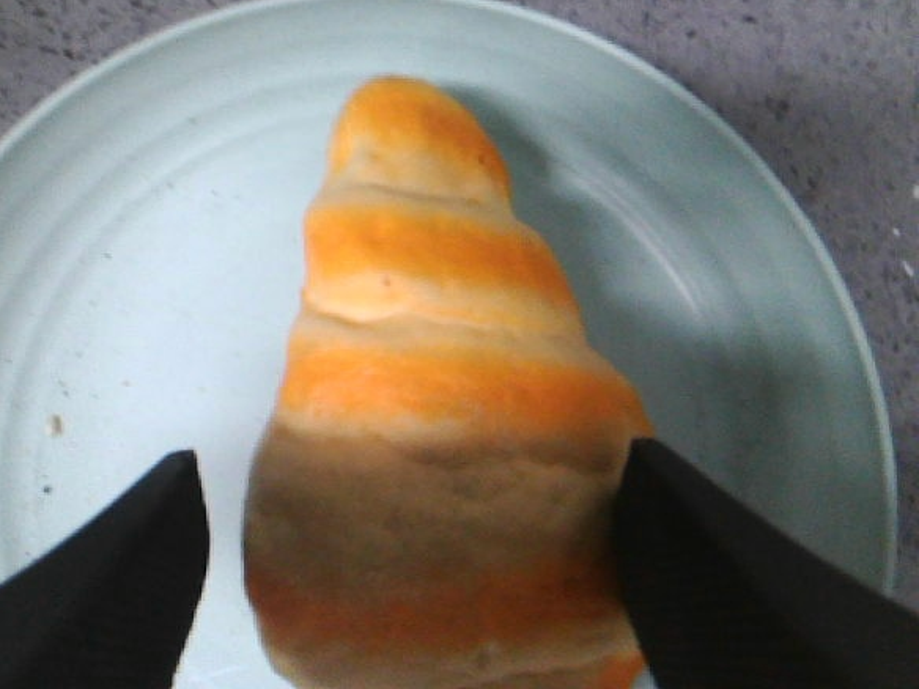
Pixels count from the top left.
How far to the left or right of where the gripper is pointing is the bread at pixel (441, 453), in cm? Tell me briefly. Around 0.2 cm to the right.
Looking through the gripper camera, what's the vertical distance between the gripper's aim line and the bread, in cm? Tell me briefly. Target offset 1.3 cm up.
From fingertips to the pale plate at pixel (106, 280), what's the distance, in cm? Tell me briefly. 10.7 cm away.
